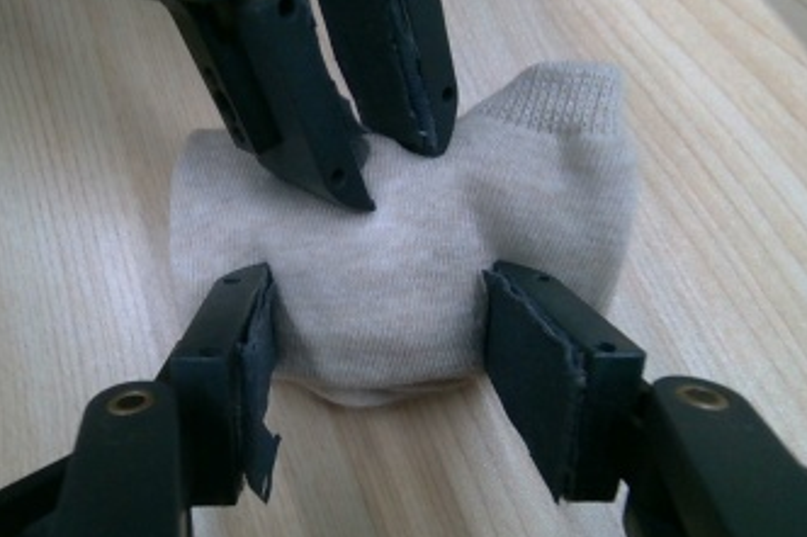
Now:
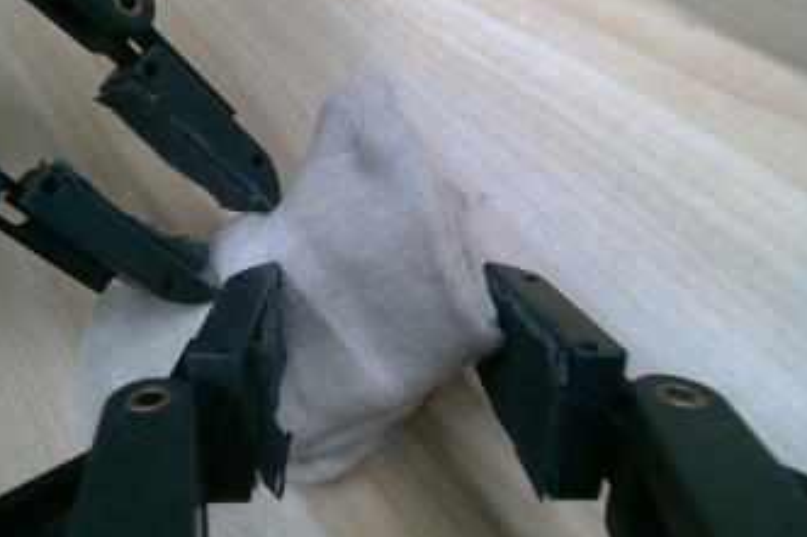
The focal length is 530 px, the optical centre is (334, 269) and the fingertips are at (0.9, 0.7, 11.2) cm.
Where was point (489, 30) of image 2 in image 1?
[641, 29]
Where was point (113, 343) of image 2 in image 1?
[212, 221]
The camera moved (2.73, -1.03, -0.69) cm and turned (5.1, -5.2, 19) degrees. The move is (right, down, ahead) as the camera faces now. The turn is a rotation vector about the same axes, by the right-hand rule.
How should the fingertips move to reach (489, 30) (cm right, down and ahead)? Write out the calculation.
Match in image 1: (641, 29)
Lens distortion: small
Corrected for the turn = (641, 29) rotated by (-5.1, 5.2, -19) degrees = (602, -21)
Disparity in x = 602 - 489 = 113 px
Pixels from centre = 602 - 334 = 268 px
Depth = (focal length × move right - pixels from centre × move ahead) / disparity = (530 × 2.73 - 268 × (-0.69)) / 113 = (1446.9 - (-184.92)) / 113 = 1631.82 / 113 = 14.4 cm
Right of the camera = (x - centre x) × depth / focal length = (489 - 334) × 14.4 / 530 = 4.2 cm
Down from the camera = (y - centre y) × depth / focal length = (30 - 269) × 14.4 / 530 = -6.5 cm
Offset = (right, down, depth) - fingertips = (4.2, -6.5, 14.4) - (0.9, 0.7, 11.2) = (3.3, -7.2, 3.2) cm
Is that point where the fingertips would close? no
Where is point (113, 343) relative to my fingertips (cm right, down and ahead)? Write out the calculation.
Match in image 1: (212, 221)
Lens distortion: small
Corrected for the turn = (212, 221) rotated by (-5.1, 5.2, -19) degrees = (260, 302)
Disparity in x = 260 - 113 = 147 px
Pixels from centre = 260 - 334 = -74 px
Depth = (focal length × move right - pixels from centre × move ahead) / disparity = (530 × 2.73 - (-74) × (-0.69)) / 147 = (1446.9 - 51.06) / 147 = 1395.84 / 147 = 9.5 cm
Right of the camera = (x - centre x) × depth / focal length = (113 - 334) × 9.5 / 530 = -4.0 cm
Down from the camera = (y - centre y) × depth / focal length = (343 - 269) × 9.5 / 530 = 1.3 cm
Offset = (right, down, depth) - fingertips = (-4.0, 1.3, 9.5) - (0.9, 0.7, 11.2) = (-4.9, 0.6, -1.7) cm
Is that point where the fingertips would close? maybe
